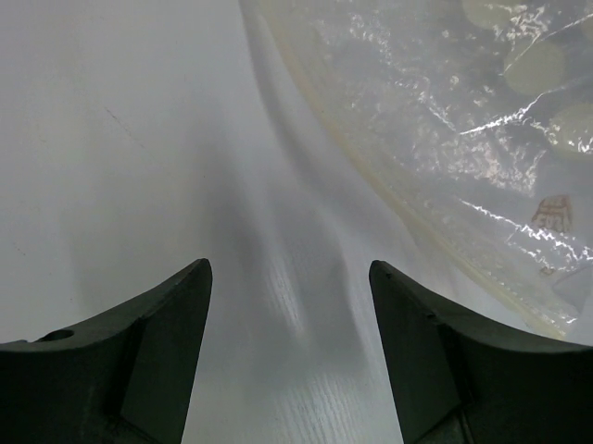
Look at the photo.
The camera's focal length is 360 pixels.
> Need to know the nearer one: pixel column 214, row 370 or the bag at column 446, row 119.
pixel column 214, row 370
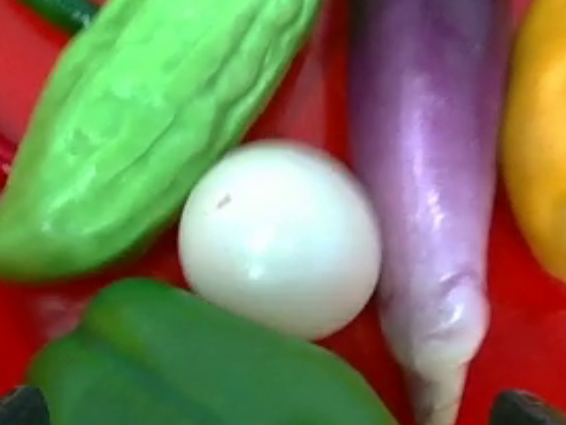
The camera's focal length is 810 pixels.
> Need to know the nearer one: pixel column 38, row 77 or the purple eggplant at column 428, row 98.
the purple eggplant at column 428, row 98
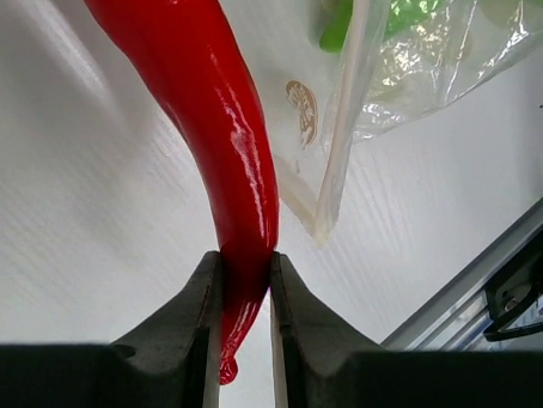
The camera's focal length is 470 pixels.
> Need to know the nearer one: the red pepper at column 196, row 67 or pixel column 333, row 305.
the red pepper at column 196, row 67
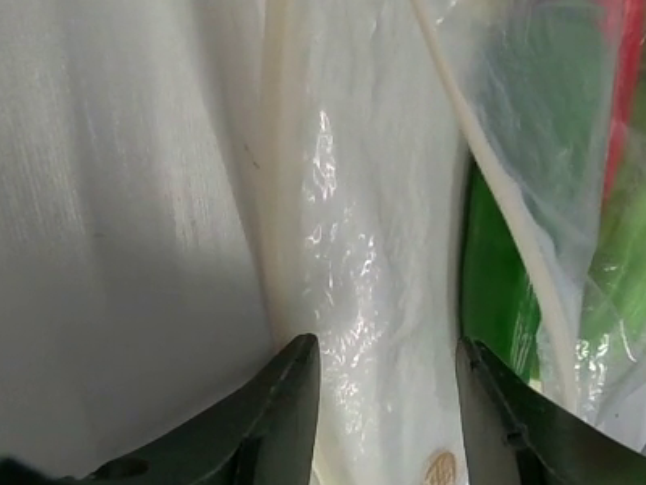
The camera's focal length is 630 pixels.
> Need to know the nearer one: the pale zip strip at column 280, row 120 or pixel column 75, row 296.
pixel column 75, row 296
